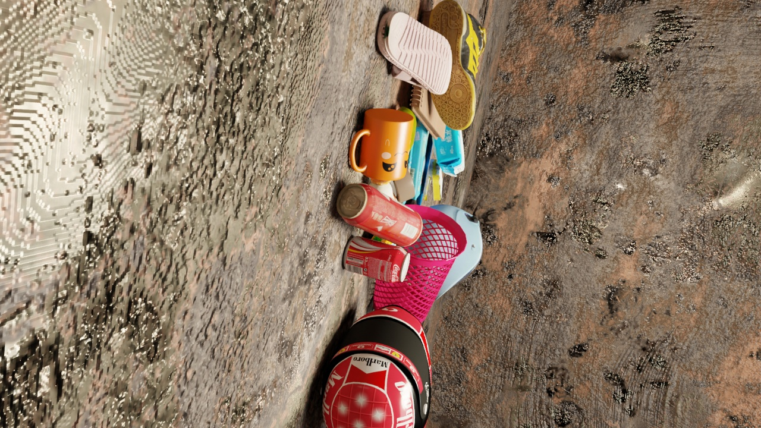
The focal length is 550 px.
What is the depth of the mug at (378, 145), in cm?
86.0
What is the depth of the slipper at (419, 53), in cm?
92.4
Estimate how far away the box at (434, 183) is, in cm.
128.1
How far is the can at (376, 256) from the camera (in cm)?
94.6
